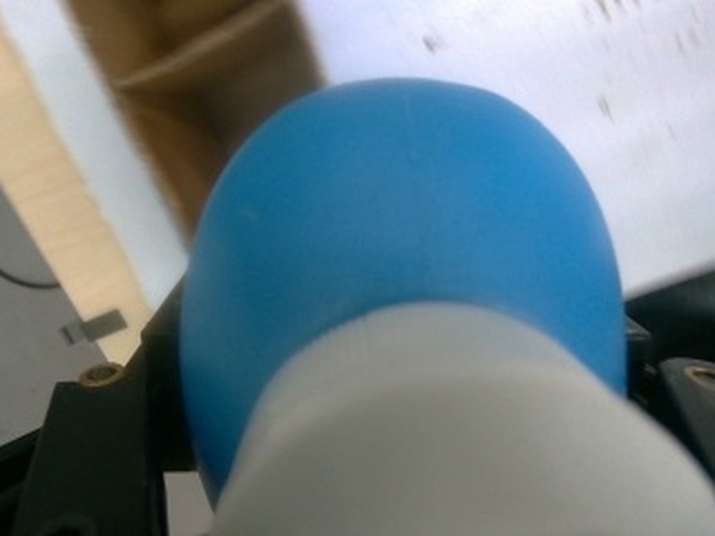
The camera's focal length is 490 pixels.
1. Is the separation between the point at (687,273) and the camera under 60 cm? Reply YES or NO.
YES.
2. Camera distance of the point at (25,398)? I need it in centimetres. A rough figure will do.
121 cm.
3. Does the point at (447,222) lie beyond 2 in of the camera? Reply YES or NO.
YES.
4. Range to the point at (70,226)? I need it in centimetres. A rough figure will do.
42 cm.
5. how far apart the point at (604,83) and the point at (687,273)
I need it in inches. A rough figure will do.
7 in.
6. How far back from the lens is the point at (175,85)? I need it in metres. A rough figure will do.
0.28 m.
